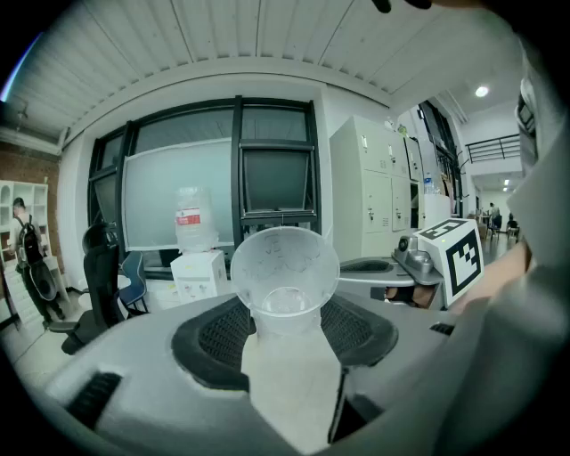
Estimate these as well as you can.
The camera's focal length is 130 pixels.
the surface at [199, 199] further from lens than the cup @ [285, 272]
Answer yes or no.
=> yes
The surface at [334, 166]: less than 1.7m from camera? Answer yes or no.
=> yes
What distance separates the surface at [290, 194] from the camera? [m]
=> Roughly 1.678m from the viewpoint.
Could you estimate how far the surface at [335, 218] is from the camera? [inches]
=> 47.8in, roughly.
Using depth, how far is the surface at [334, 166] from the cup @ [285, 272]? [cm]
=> Looks like 127.8cm.
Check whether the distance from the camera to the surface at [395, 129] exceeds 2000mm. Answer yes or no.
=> no
